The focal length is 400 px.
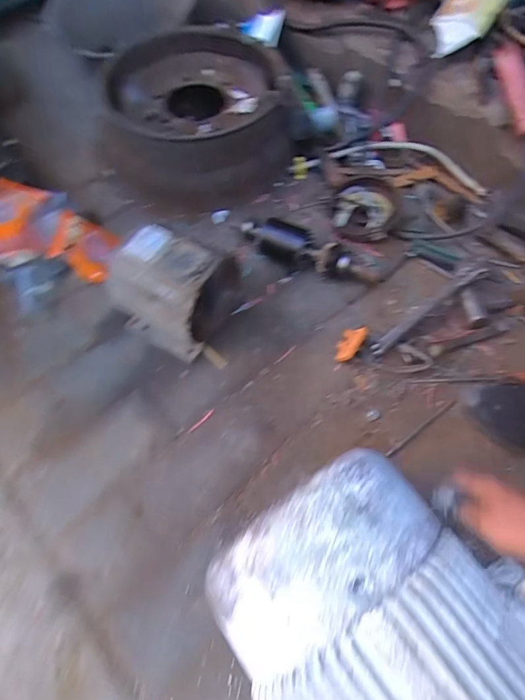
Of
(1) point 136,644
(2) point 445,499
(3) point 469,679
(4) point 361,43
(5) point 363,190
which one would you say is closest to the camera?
(3) point 469,679

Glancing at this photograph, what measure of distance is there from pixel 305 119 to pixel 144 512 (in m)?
0.856

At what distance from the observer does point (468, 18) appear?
2.621 feet

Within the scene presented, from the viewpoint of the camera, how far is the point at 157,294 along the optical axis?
2.015ft

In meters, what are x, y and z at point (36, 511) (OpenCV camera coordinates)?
(-0.354, 0.252, 0.622)

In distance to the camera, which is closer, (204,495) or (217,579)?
(217,579)

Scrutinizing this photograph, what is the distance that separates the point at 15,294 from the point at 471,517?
2.772 ft

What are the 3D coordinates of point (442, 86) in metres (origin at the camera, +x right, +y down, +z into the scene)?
(0.374, -0.550, 0.828)

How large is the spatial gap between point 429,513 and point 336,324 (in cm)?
40.4

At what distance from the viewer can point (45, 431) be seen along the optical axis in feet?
2.229

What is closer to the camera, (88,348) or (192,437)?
(192,437)

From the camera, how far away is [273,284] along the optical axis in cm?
80.1

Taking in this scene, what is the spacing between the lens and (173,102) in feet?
3.337

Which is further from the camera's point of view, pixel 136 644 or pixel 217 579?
pixel 136 644

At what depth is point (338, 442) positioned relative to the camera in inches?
25.56

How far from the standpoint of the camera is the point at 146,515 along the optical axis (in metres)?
0.612

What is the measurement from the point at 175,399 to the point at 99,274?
11.84 inches

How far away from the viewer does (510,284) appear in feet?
2.554

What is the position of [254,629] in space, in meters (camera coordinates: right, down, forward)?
(-0.007, 0.253, 0.359)

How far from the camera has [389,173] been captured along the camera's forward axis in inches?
35.27

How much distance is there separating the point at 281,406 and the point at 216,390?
11.6 centimetres

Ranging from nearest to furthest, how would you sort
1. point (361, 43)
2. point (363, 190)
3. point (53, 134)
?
1. point (363, 190)
2. point (361, 43)
3. point (53, 134)

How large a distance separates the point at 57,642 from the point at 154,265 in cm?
54.7
